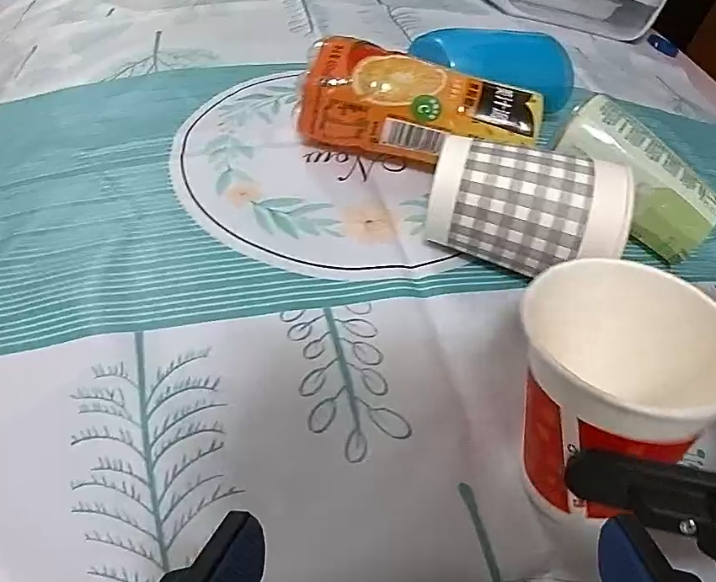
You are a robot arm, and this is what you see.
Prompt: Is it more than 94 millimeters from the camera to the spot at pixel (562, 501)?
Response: yes

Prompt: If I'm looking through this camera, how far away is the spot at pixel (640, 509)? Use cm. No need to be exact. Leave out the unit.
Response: 11

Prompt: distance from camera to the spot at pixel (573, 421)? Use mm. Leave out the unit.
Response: 129

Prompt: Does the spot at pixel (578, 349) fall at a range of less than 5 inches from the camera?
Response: no

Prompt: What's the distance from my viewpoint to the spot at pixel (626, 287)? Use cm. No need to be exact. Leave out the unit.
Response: 15

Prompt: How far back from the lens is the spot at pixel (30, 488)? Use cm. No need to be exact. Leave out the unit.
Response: 15

